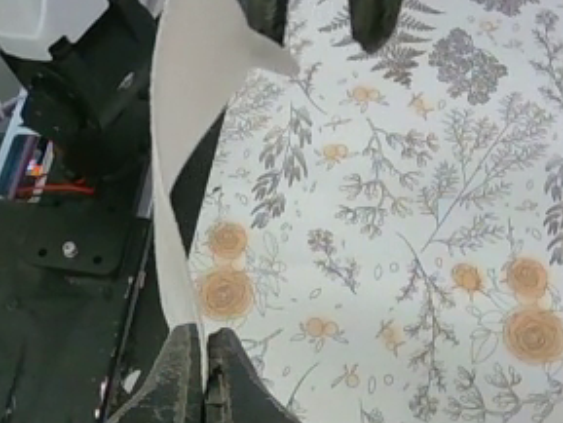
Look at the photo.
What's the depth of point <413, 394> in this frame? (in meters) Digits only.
0.480
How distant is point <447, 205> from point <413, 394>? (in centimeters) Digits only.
14.1
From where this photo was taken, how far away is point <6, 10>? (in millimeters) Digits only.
408
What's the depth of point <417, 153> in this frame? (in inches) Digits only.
22.5
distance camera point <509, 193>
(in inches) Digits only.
21.8
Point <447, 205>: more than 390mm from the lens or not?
yes
